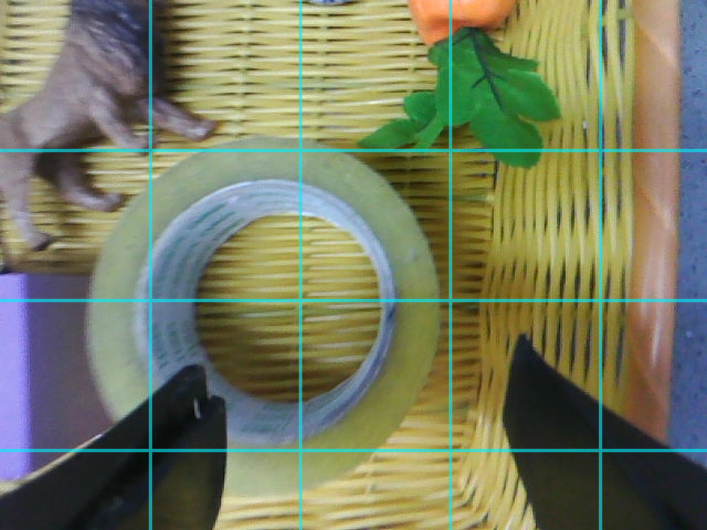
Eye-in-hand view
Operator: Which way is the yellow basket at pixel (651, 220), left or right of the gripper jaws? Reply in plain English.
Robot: Easy: right.
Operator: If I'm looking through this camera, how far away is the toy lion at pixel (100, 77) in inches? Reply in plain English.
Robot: 8.3 inches, roughly.
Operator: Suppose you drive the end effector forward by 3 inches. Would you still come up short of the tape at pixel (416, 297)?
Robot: No
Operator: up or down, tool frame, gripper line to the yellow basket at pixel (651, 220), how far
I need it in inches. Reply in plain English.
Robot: Move 0.9 inches up.
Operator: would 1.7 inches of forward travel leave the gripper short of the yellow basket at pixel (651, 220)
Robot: Yes
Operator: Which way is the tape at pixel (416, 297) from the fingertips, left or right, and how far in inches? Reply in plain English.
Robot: Just about 0.7 inches to the right.
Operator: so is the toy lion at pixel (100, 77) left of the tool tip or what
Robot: Yes
